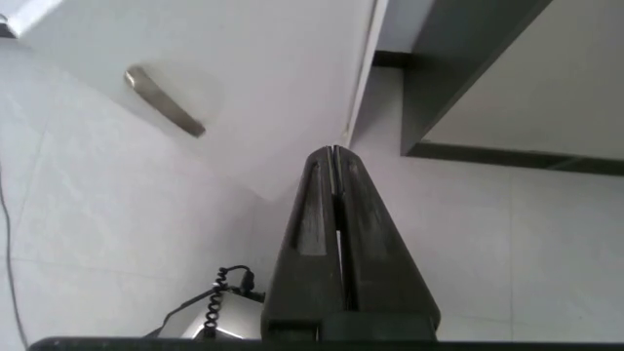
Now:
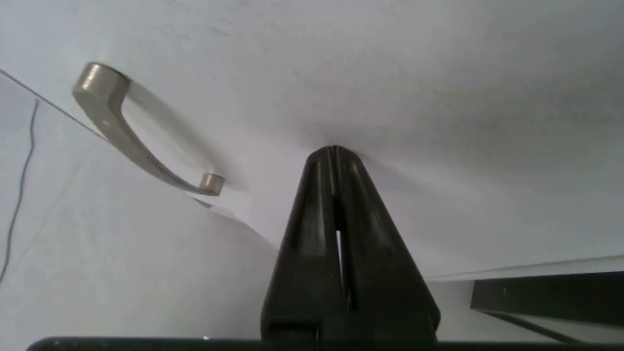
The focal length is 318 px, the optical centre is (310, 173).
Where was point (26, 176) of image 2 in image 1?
out of view
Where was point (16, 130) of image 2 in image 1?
out of view
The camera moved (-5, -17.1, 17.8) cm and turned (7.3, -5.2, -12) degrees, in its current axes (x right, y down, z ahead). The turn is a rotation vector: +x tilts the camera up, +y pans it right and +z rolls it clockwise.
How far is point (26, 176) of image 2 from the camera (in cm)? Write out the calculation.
Match in image 1: out of view, so can't triangulate
Estimated depth: about 89.2 cm
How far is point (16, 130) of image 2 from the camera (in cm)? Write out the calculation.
Match in image 1: out of view, so can't triangulate
Estimated depth: about 95.4 cm
